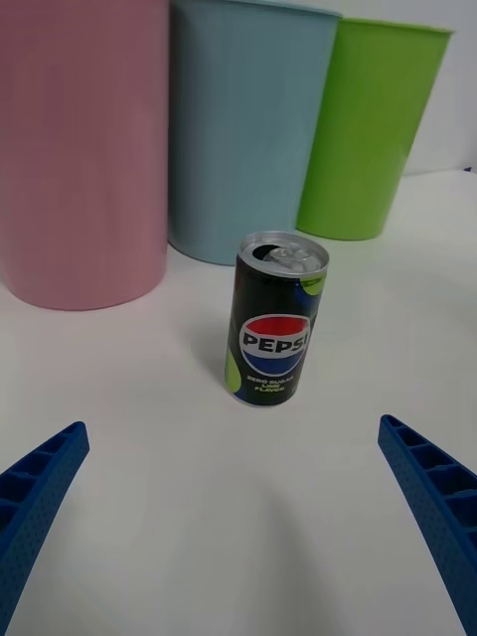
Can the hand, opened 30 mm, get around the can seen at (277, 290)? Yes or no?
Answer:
no
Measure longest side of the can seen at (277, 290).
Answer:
around 113 mm
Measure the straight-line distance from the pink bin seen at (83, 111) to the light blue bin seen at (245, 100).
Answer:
around 136 mm
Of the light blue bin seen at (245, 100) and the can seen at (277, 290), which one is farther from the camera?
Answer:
the light blue bin
